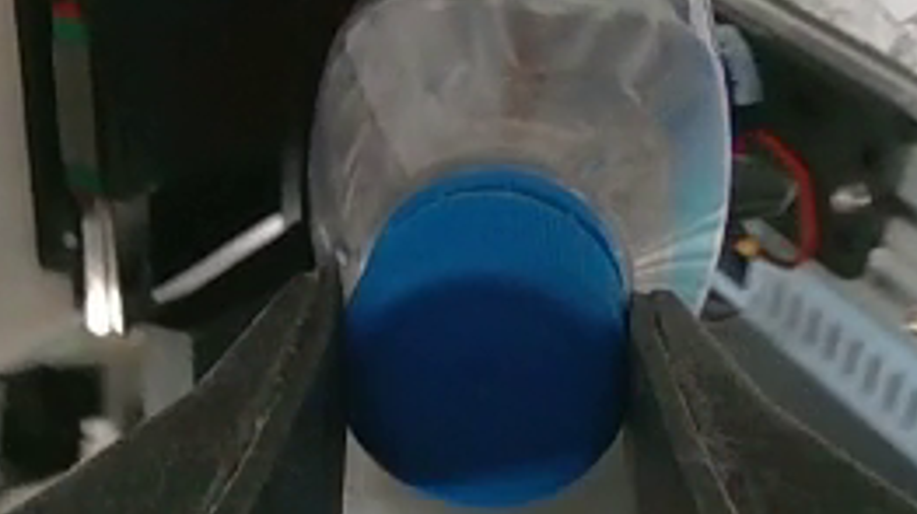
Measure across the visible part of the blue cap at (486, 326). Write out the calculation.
Real span ~ 3.4 cm
Endpoints: (486, 166), (486, 505)
Span in pixels = 505 - 166 = 339 px
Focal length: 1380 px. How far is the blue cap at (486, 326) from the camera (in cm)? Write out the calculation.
Distance from the camera = focal length * real span / span in pixels = 1380 * 3.4 / 339 = 13.8 cm
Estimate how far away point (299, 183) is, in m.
0.238
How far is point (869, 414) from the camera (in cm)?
52.4
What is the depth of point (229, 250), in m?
0.227
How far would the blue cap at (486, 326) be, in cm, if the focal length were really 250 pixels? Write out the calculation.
Distance from the camera = focal length * real span / span in pixels = 250 * 3.4 / 339 = 2.5 cm
